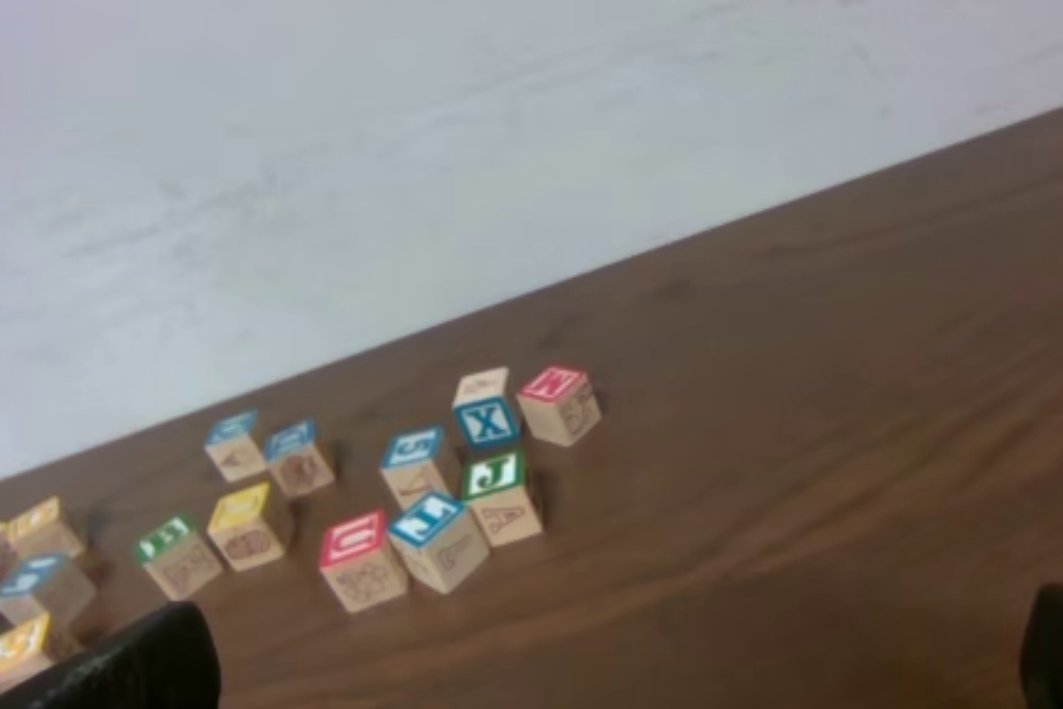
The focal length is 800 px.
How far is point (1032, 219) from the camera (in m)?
0.491
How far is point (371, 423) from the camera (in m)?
0.524
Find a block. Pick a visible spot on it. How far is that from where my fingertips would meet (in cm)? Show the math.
Where the fingertips would meet: at (601, 673), depth ≈ 9.5 cm
Block: at (440, 540), depth ≈ 35.4 cm
Ahead = object depth − fingertip depth = 35.4 − 9.5 = 25.9 cm
Right of the fingertips ≈ -7.2 cm
Down from the fingertips ≈ 3.6 cm
Distance = √(ahead² + right² + down²) = √(25.9² + (-7.2)² + 3.6²) = 27.1 cm
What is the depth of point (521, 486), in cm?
36.6
